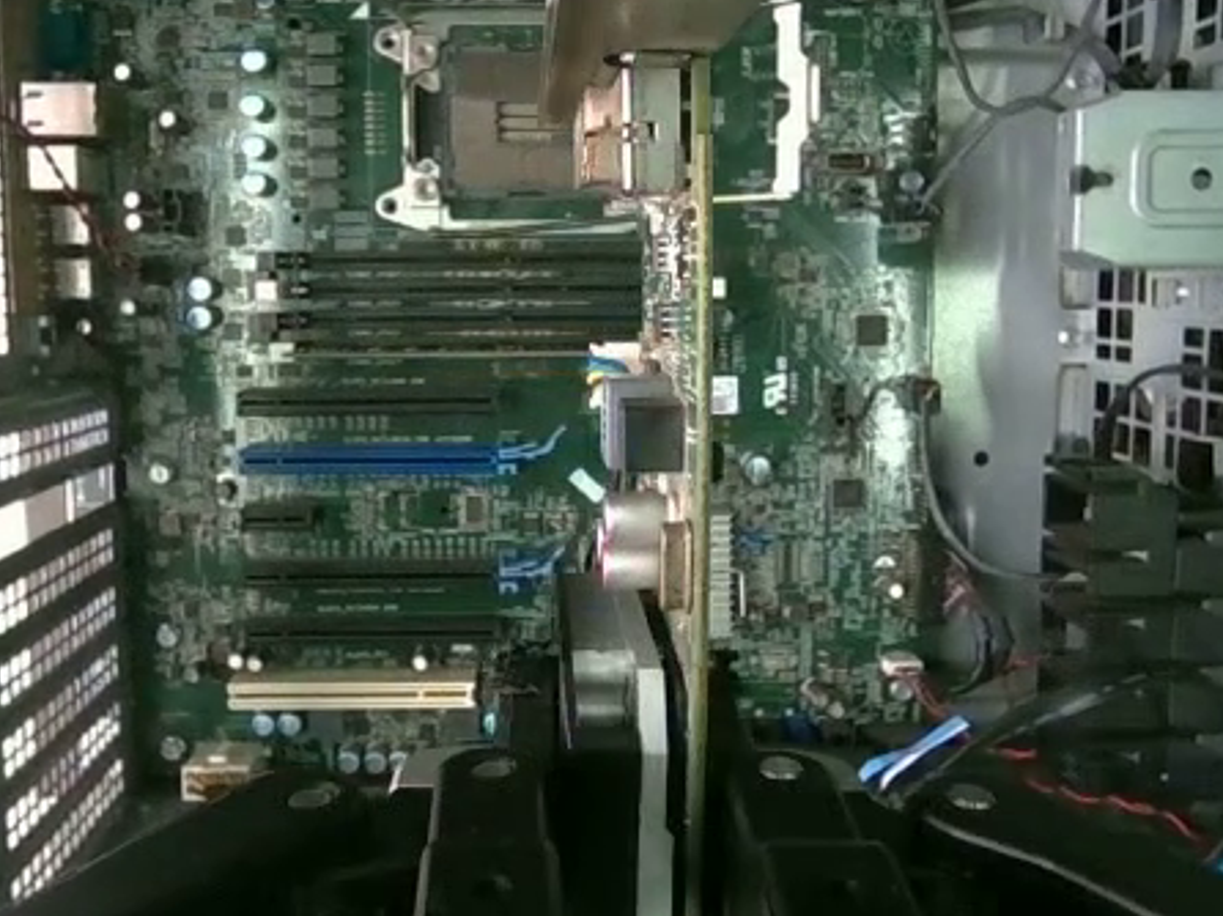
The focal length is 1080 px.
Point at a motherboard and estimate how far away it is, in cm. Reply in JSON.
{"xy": [385, 305], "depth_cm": 37.6}
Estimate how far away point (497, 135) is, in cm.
37.2
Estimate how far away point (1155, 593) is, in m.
0.32
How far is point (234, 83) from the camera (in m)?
0.37
